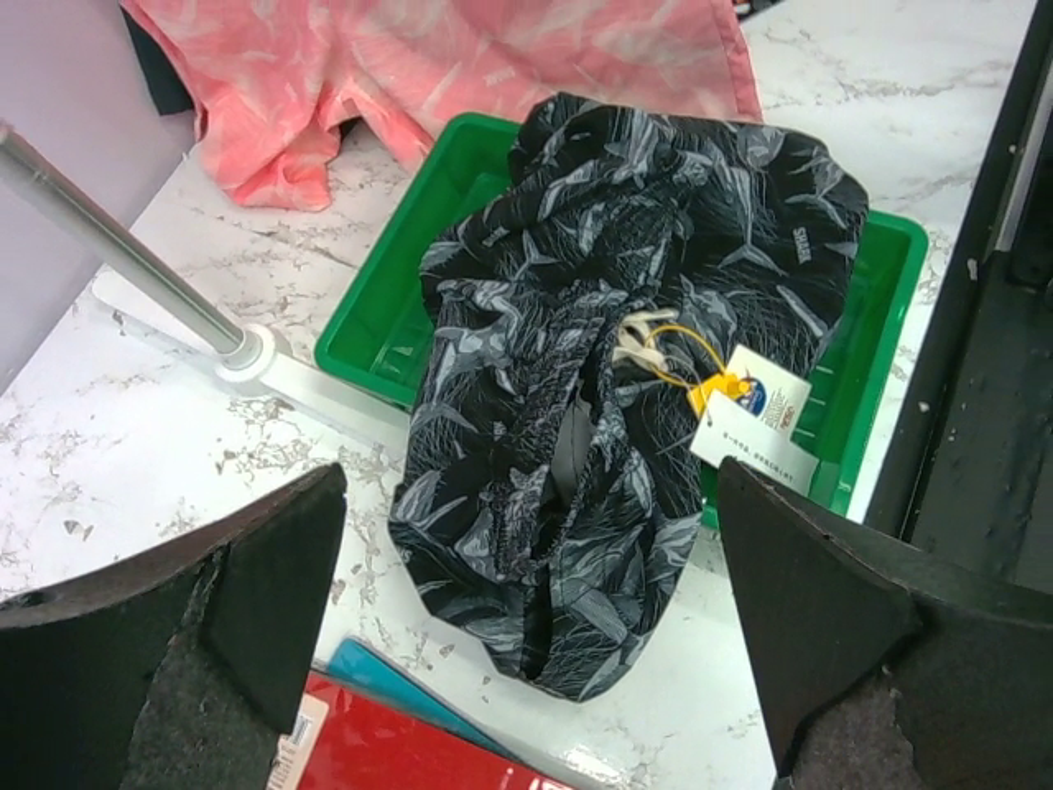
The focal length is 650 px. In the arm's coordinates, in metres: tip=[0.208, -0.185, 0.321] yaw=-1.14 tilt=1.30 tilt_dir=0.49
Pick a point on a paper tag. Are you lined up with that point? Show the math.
Paper tag: pixel (729, 432)
Where the gripper would land if lowered vertically: (619, 596)
Offset right in the picture: about 0.074 m
Offset up in the picture: about 0.100 m
Picture right, in the arm's axes = (cos(yaw), sin(yaw)) = (cos(-1.14), sin(-1.14)) = (0.418, -0.909)
Picture up, in the arm's axes = (-sin(yaw), cos(yaw)) = (0.909, 0.418)
Move = offset right * picture right + offset up * picture up = 0.074 * (0.418, -0.909) + 0.100 * (0.909, 0.418) = (0.122, -0.025) m
Goal = tip + move = (0.208, -0.185) + (0.122, -0.025) = (0.330, -0.210) m
Distance to move = sqrt(0.122^2 + (-0.025)^2) = 0.125 m
Lined up (within 0.02 m)? 0.125 >= 0.02, so no
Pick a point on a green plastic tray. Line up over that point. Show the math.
Green plastic tray: pixel (374, 344)
Where the gripper would land if lowered vertically: (619, 596)
Offset right in the picture: about -0.189 m
Offset up in the picture: about 0.205 m
Picture right, in the arm's axes = (cos(yaw), sin(yaw)) = (cos(-1.14), sin(-1.14)) = (0.418, -0.909)
Picture up, in the arm's axes = (-sin(yaw), cos(yaw)) = (0.909, 0.418)
Move = offset right * picture right + offset up * picture up = -0.189 * (0.418, -0.909) + 0.205 * (0.909, 0.418) = (0.107, 0.257) m
Goal = tip + move = (0.208, -0.185) + (0.107, 0.257) = (0.315, 0.072) m
Distance to move = sqrt(0.107^2 + 0.257^2) = 0.278 m
Already lined up (within 0.02 m)? 0.278 >= 0.02, so no
